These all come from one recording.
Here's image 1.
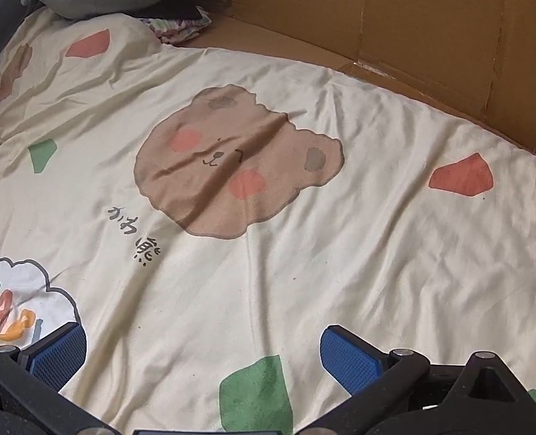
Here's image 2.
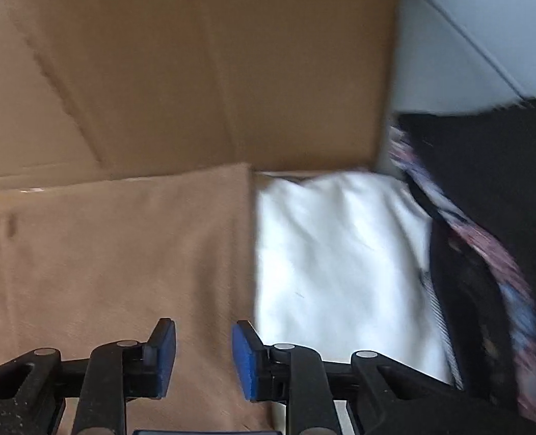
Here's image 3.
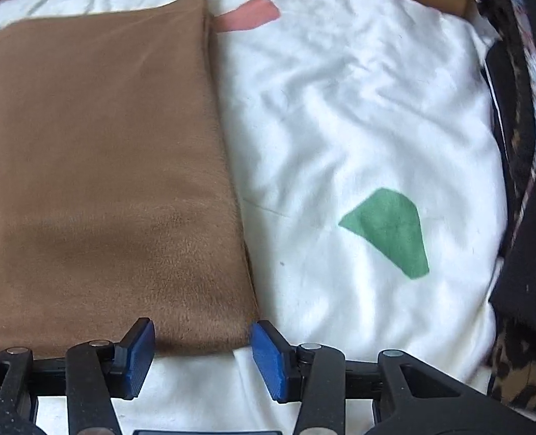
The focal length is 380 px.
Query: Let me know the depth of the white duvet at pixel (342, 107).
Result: 25.8 cm.
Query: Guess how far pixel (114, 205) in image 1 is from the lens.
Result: 36.0 cm.
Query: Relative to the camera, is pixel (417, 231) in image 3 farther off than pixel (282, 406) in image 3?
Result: Yes.
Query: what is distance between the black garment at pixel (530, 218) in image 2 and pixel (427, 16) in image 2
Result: 17.6 cm.
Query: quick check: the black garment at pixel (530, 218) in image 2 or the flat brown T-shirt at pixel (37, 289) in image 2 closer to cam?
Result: The black garment.
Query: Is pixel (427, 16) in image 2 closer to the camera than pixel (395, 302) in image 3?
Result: No.
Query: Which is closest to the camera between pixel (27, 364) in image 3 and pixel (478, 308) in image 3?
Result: Pixel (27, 364) in image 3.
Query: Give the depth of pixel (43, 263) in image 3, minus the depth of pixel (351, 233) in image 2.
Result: -6.5 cm.
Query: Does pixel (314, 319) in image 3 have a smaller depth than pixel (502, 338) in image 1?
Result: Yes.
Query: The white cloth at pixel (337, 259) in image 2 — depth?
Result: 23.2 cm.
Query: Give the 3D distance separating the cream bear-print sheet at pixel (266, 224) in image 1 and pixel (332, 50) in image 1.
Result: 38.5 cm.
